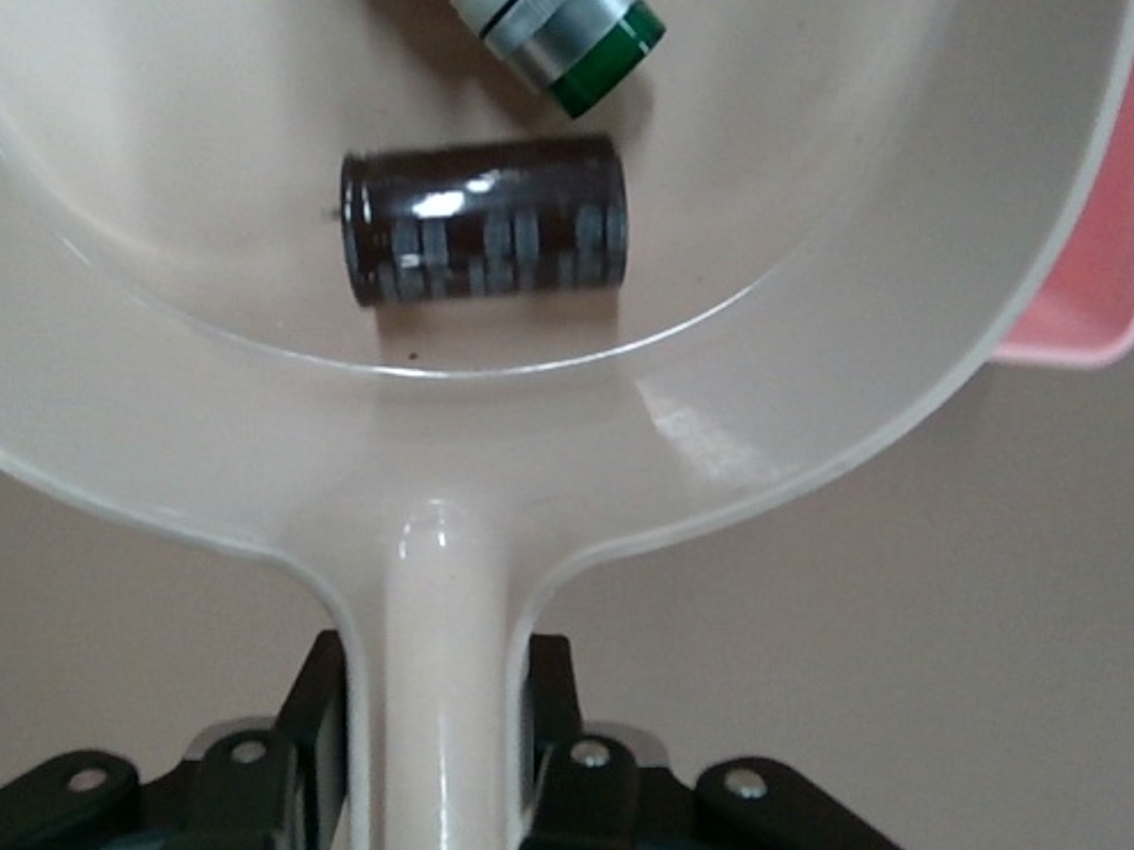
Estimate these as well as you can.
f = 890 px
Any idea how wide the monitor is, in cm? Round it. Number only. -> No monitor in this image
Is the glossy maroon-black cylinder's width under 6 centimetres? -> Yes
